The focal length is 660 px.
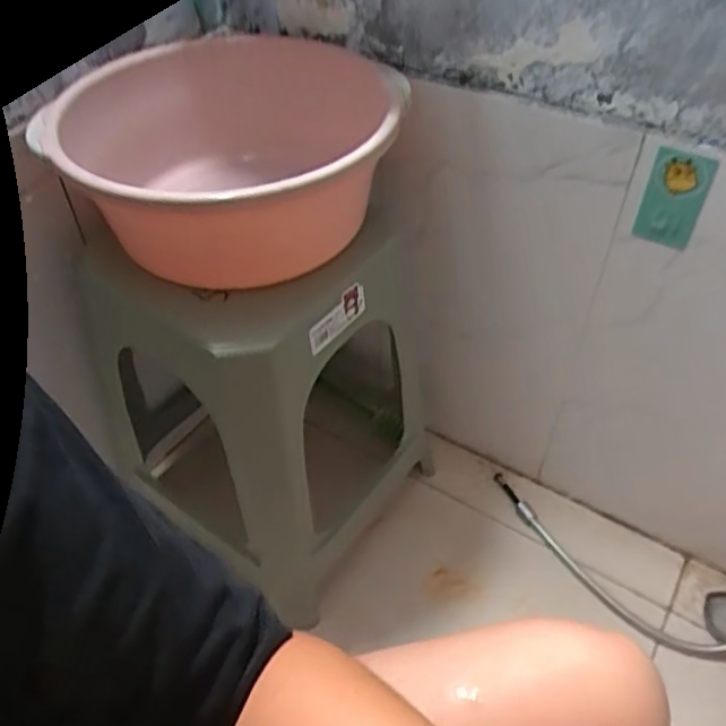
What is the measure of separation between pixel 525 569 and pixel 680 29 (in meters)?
0.73

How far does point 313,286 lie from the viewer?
691 millimetres

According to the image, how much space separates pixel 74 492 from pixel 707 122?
0.64m

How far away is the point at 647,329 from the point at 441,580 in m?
0.48

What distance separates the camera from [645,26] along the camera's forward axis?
602 millimetres

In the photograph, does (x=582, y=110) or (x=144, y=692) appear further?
(x=582, y=110)

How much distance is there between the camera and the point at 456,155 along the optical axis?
801 mm

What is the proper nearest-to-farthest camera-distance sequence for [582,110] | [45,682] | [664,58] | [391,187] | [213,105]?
1. [45,682]
2. [664,58]
3. [582,110]
4. [213,105]
5. [391,187]

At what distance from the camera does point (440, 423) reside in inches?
44.90

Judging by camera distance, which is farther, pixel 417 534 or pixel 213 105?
pixel 417 534

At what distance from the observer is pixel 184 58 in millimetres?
757

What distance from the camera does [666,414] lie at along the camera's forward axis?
87.1 cm

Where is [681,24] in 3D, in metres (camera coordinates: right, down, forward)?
(0.280, -0.298, 0.582)

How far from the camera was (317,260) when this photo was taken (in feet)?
2.23

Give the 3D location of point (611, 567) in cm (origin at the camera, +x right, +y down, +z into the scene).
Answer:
(38.3, 31.5, 102.1)

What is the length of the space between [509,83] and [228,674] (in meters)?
0.64

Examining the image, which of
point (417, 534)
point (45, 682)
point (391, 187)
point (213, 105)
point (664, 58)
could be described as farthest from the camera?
point (417, 534)

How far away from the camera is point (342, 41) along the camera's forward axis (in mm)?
785

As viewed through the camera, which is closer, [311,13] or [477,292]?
[311,13]

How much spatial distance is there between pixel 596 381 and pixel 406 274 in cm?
30.3

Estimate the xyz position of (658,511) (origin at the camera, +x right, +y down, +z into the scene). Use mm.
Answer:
(444, 223, 995)

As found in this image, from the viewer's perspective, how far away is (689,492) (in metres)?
0.94

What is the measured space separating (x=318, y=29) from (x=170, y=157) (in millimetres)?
239
